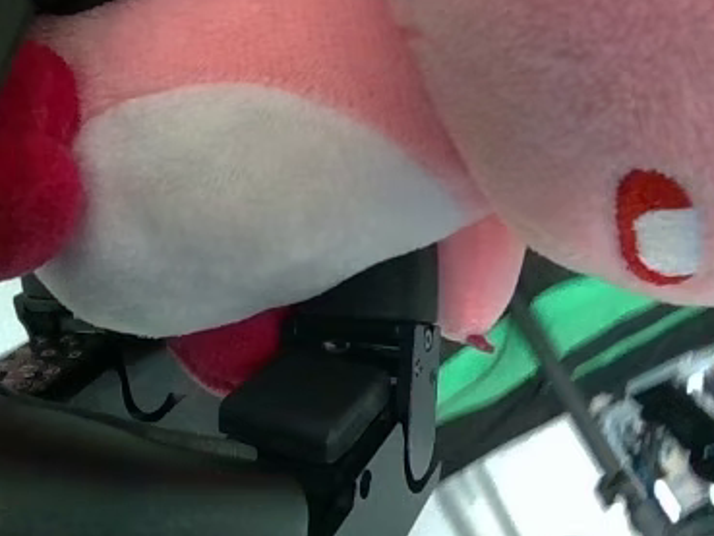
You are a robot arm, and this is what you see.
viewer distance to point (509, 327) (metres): 0.797
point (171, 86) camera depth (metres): 0.080
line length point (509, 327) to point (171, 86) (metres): 0.743
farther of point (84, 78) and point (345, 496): point (345, 496)
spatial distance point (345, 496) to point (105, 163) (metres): 0.059
